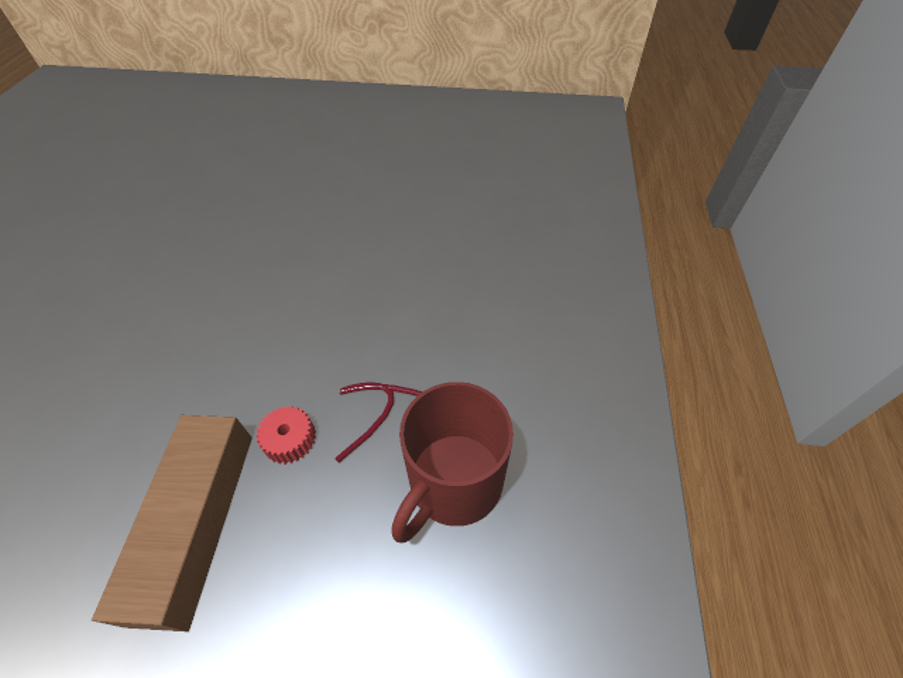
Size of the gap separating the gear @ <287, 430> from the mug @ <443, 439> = 3.6 inches
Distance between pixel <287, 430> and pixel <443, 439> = 5.6 inches
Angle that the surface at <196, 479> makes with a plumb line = 90°
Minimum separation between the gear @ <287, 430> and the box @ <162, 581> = 0.4 inches
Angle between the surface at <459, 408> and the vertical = 0°
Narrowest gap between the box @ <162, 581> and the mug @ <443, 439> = 5.8 inches
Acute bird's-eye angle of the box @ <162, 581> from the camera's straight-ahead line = 4°
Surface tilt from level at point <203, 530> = 89°
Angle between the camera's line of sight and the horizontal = 53°
